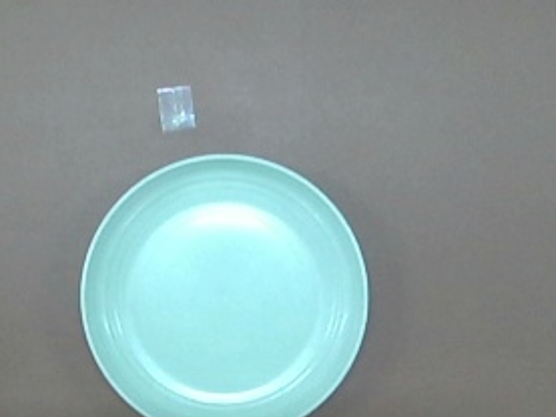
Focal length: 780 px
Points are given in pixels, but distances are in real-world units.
From the point at column 65, row 403 to the point at column 436, row 341 it is 272 mm.
Along the camera's viewing axis, the point at column 510, row 5 is 579 mm out.
Looking through the camera, the point at column 444, row 183 is about 570 mm away.
The camera is separated from the point at column 65, row 403 by 542 mm.
The point at column 181, row 23 is at a depth of 561 mm.
From where the picture was taken, the point at column 436, row 341 is about 564 mm away.
